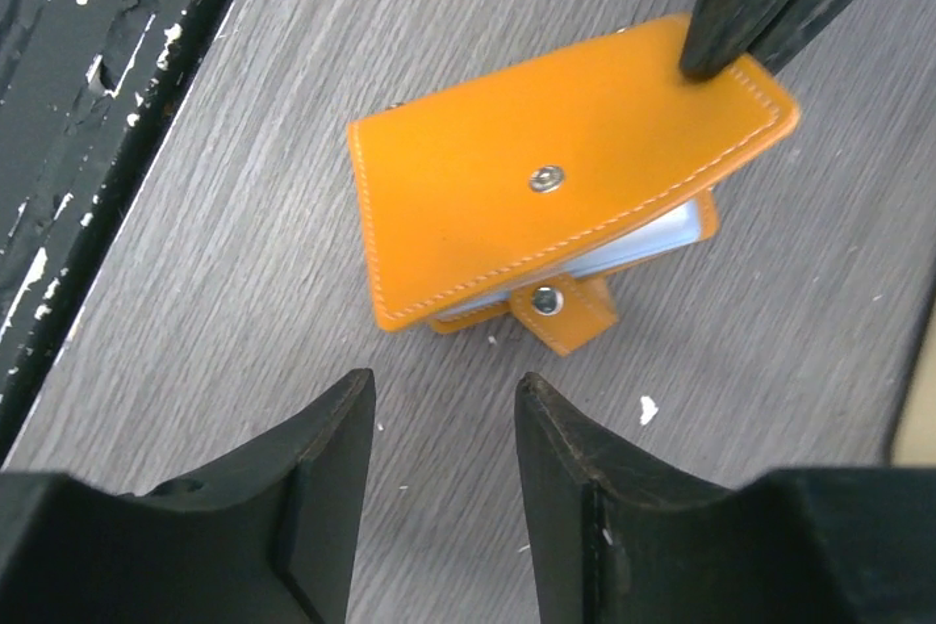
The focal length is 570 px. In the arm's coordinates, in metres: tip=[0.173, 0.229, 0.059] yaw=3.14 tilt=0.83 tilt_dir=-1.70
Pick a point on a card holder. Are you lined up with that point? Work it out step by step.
Card holder: at (522, 171)
Where the gripper would land, going straight down: (423, 359)
Offset right in the picture ≈ 0.020 m
Offset up in the picture ≈ 0.054 m
Picture right, in the arm's axes = (cos(yaw), sin(yaw)) = (cos(3.14), sin(3.14)) = (-1.000, 0.002)
Picture up, in the arm's axes = (-sin(yaw), cos(yaw)) = (-0.002, -1.000)
Move = offset right · picture right + offset up · picture up = 0.020 · (-1.000, 0.002) + 0.054 · (-0.002, -1.000) = (-0.020, -0.054) m
Target = tip + move = (0.173, 0.229) + (-0.020, -0.054) = (0.153, 0.175) m
Distance to move = √((-0.020)² + (-0.054)²) = 0.058 m
Lined up (within 0.02 m)? 0.058 ≥ 0.02, so no
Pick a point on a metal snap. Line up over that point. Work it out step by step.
Metal snap: at (546, 296)
Where the gripper would land, going straight down: (423, 359)
Offset right in the picture ≈ 0.032 m
Offset up in the picture ≈ 0.022 m
Picture right, in the arm's axes = (cos(yaw), sin(yaw)) = (cos(3.14), sin(3.14)) = (-1.000, 0.002)
Picture up, in the arm's axes = (-sin(yaw), cos(yaw)) = (-0.002, -1.000)
Move = offset right · picture right + offset up · picture up = 0.032 · (-1.000, 0.002) + 0.022 · (-0.002, -1.000) = (-0.032, -0.022) m
Target = tip + move = (0.173, 0.229) + (-0.032, -0.022) = (0.141, 0.207) m
Distance to move = √((-0.032)² + (-0.022)²) = 0.039 m
Already lined up (within 0.02 m)? 0.039 ≥ 0.02, so no
